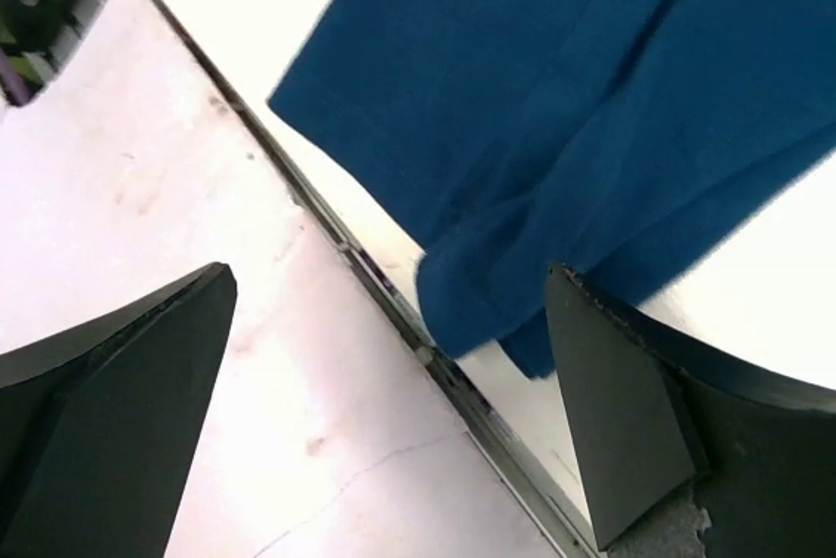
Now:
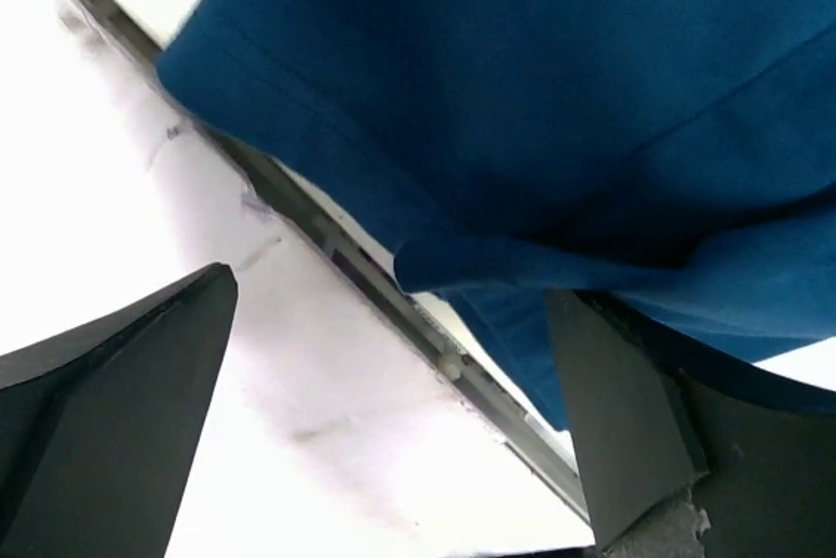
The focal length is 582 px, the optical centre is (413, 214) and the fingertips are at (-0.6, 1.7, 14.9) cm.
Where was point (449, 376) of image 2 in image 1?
[420, 361]
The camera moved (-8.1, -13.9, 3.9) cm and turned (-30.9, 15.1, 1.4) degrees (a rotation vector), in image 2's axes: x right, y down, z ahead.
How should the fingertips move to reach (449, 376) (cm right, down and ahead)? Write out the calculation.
Same point in image 1: (420, 361)
Lens distortion: small
Corrected for the turn = (420, 361) rotated by (30.9, -15.1, -1.4) degrees = (258, 39)
Disparity in y = 39 - 376 = -337 px
Pixels from centre = 39 - 214 = -175 px
Depth = (focal length * move down - pixels from centre * move ahead) / disparity = (582 * (-13.9) - (-175) * 3.9) / (-337) = (-8089.8 - (-682.5)) / (-337) = -7407.3 / (-337) = 22.0 cm
Right of the camera = (x - centre x) * depth / focal length = (449 - 413) * 22.0 / 582 = 1.4 cm
Down from the camera = (y - centre y) * depth / focal length = (376 - 214) * 22.0 / 582 = 6.1 cm
From the fingertips = (right, down, depth) - fingertips = (1.4, 6.1, 22.0) - (-0.6, 1.7, 14.9) = (2.0, 4.4, 7.1) cm
Between the fingers? no
